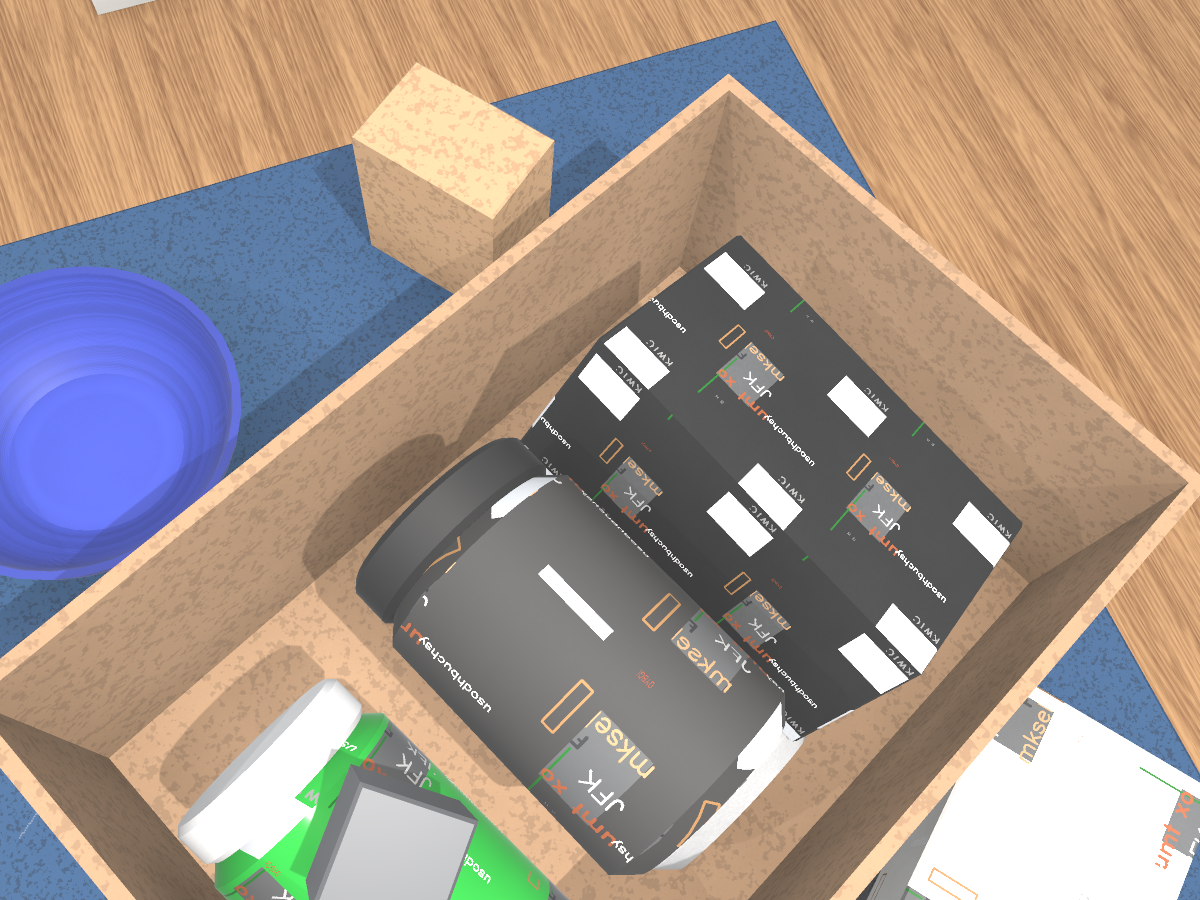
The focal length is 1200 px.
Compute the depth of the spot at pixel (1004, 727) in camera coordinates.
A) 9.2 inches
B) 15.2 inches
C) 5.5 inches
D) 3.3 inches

B) 15.2 inches

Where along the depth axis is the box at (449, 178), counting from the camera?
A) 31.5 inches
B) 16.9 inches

B) 16.9 inches

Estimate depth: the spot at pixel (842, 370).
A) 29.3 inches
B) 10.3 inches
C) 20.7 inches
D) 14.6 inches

D) 14.6 inches

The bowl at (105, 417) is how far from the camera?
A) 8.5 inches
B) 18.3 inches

B) 18.3 inches

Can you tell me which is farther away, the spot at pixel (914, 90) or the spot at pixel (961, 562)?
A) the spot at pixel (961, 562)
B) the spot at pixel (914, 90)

B) the spot at pixel (914, 90)

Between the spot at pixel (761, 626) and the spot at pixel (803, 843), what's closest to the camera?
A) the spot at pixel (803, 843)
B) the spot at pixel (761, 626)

B) the spot at pixel (761, 626)

